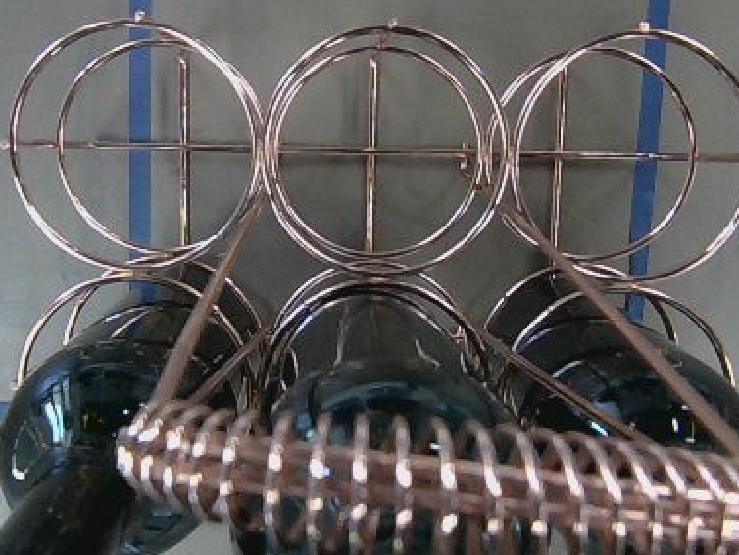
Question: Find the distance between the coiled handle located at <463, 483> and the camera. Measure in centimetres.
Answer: About 11.9 centimetres

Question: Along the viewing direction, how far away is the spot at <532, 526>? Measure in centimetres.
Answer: About 11.7 centimetres

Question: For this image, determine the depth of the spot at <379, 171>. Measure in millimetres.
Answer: About 428 millimetres

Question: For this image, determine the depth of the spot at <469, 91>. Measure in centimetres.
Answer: About 42.4 centimetres

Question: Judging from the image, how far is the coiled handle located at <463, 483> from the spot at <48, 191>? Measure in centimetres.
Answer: About 35.6 centimetres

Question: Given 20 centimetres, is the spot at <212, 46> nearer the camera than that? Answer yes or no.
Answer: No

